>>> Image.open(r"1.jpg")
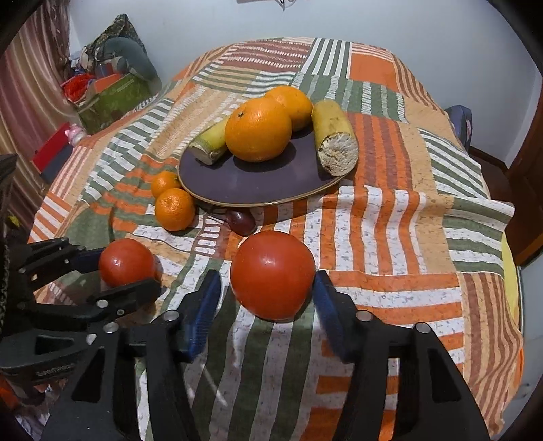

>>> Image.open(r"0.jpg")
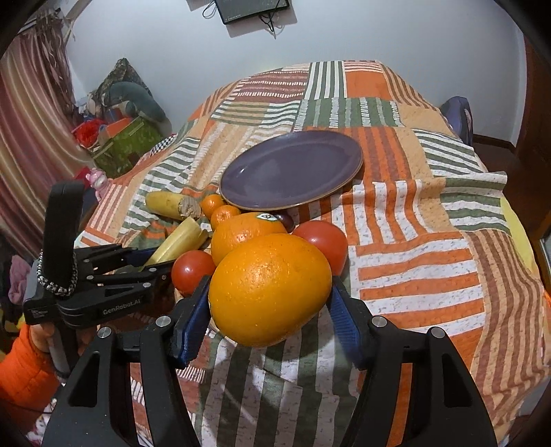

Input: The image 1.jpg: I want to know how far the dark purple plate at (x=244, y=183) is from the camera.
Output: 0.192 m
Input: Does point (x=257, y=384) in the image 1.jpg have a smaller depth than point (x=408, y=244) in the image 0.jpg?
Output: yes
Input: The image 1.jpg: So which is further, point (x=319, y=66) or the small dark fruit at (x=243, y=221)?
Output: point (x=319, y=66)
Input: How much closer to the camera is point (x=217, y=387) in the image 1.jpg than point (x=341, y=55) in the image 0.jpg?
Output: 0.800 m
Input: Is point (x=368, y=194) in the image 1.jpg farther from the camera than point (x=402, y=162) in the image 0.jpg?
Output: no
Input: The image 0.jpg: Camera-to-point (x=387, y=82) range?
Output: 0.402 m
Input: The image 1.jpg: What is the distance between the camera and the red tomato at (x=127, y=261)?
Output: 0.121 m
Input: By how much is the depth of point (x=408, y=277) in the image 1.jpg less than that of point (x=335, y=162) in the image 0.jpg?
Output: 0.134 m
